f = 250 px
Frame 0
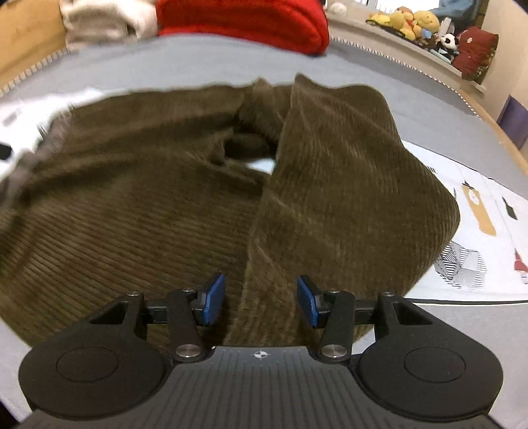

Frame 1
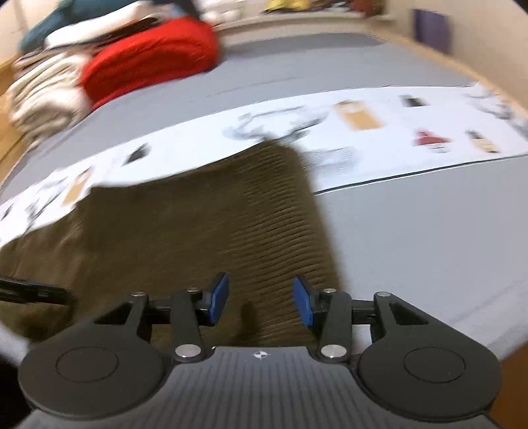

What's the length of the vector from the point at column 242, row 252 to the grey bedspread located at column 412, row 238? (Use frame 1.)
approx. 204 mm
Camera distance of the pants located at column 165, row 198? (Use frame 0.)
approx. 221 mm
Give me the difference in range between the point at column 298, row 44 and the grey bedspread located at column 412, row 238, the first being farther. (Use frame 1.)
approx. 668 mm
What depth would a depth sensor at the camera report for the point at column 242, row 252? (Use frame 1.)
approx. 237 mm
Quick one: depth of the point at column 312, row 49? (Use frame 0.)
approx. 627 mm
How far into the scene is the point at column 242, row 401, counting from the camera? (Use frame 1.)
approx. 40 mm
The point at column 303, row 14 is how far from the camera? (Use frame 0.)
approx. 532 mm
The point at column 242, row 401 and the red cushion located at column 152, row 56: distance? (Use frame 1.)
approx. 996 mm
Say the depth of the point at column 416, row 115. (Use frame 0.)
approx. 507 mm
